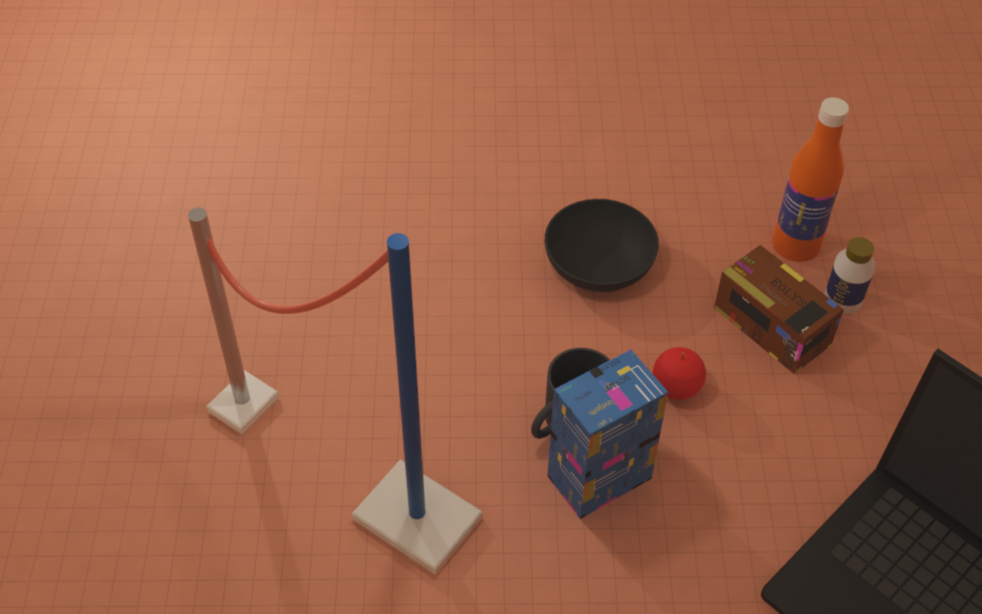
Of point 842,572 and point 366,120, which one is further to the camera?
point 366,120

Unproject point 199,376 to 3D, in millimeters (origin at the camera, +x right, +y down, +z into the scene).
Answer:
(-335, 80, 1529)

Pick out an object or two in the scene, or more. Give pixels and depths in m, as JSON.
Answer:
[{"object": "box", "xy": [777, 308], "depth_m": 1.509}, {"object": "bowl", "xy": [601, 244], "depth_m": 1.654}]

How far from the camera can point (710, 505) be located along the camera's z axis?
142.9 centimetres

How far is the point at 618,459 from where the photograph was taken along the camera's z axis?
1364mm

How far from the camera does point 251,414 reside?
1480mm

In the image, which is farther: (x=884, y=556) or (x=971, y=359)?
(x=971, y=359)

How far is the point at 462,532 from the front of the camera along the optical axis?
138.9cm

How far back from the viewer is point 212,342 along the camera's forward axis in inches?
61.40

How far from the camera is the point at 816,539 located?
1390 mm

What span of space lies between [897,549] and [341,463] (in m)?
0.60

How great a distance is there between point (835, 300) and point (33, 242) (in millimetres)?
985

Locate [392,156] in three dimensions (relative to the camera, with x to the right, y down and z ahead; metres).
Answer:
(-0.130, -0.198, 1.752)

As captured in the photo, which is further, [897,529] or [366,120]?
[366,120]

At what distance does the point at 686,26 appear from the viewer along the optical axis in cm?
192.1

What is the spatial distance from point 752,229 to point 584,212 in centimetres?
21.6

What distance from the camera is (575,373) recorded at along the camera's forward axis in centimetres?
149.8

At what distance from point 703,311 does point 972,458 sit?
37.3cm
